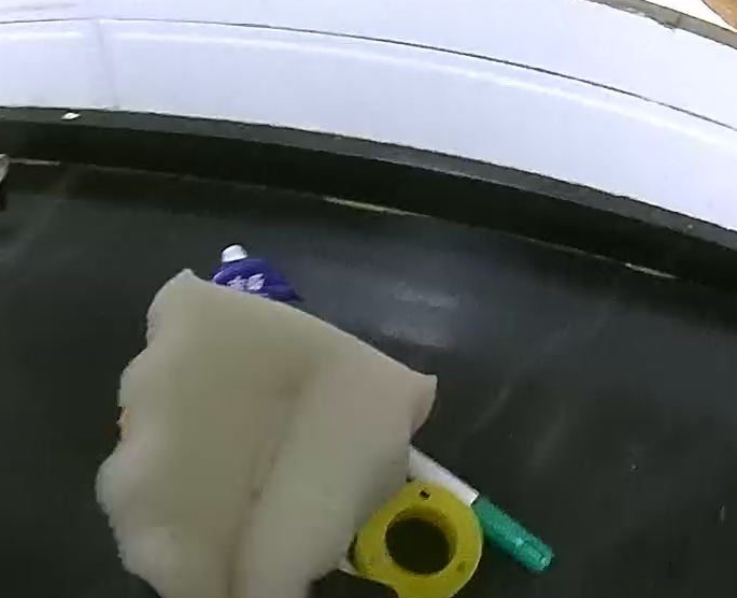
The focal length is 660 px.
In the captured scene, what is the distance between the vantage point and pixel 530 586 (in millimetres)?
291

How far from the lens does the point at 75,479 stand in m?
0.302

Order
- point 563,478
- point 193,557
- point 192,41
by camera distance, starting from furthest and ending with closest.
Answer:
point 192,41 > point 563,478 > point 193,557

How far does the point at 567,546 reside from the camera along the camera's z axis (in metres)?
0.306

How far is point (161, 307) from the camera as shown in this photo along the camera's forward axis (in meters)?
0.122

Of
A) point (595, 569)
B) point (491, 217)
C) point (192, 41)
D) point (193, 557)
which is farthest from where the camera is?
point (491, 217)

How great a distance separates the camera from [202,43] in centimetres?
37.9

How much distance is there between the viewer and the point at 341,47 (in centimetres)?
37.0

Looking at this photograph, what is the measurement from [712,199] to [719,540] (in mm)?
211

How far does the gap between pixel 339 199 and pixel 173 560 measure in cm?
36.0

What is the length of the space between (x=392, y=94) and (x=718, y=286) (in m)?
0.259

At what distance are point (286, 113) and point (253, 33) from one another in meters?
0.060

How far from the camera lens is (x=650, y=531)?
0.314 metres

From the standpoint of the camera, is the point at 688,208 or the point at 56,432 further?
the point at 688,208

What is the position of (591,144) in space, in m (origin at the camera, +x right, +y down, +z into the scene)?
(0.140, -0.096, 0.387)

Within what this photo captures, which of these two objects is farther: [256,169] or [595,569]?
[256,169]

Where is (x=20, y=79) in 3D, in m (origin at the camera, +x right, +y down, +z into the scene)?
(-0.242, -0.168, 0.413)

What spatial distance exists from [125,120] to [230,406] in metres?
0.368

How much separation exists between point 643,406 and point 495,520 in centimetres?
12.7

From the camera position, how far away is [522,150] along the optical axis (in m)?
0.402

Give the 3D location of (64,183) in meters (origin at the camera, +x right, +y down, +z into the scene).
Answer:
(-0.216, -0.088, 0.437)

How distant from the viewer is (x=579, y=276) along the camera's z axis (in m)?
0.419

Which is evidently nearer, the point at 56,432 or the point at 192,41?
the point at 56,432
